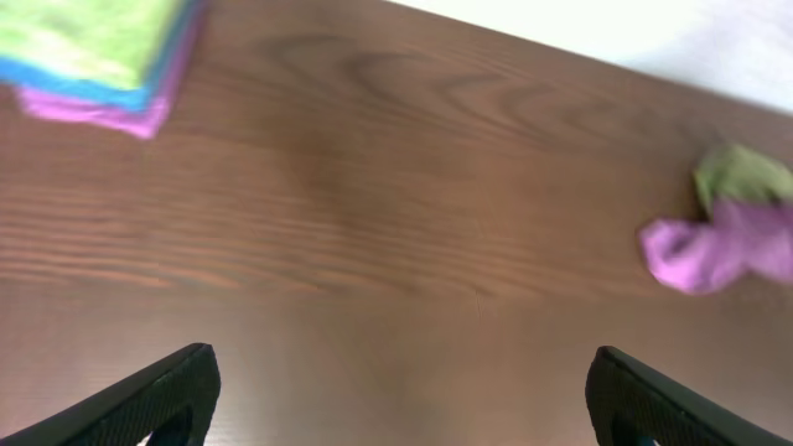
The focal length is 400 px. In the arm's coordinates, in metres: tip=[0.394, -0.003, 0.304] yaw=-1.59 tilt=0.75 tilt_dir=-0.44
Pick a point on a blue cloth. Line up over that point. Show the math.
Blue cloth: at (20, 73)
Spot straight below the gripper: (279, 325)
Offset right in the image ≈ -0.209 m
Offset up in the image ≈ 0.189 m
Image right, in the arm's axes = (cos(yaw), sin(yaw)) = (cos(-1.59), sin(-1.59)) = (-0.019, -1.000)
Image up, in the arm's axes = (-sin(yaw), cos(yaw)) = (1.000, -0.019)
Move = offset right * image right + offset up * image up = -0.209 * (-0.019, -1.000) + 0.189 * (1.000, -0.019) = (0.193, 0.205) m
Target = tip + move = (0.394, -0.003) + (0.193, 0.205) = (0.587, 0.202) m
Distance to move = sqrt(0.193^2 + 0.205^2) = 0.282 m
Lined up before moving (within 0.02 m)? 0.282 >= 0.02, so no
